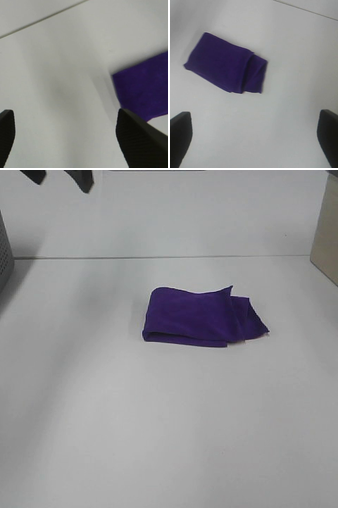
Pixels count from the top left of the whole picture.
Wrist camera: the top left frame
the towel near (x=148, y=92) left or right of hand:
right
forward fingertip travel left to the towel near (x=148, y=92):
0.221 m
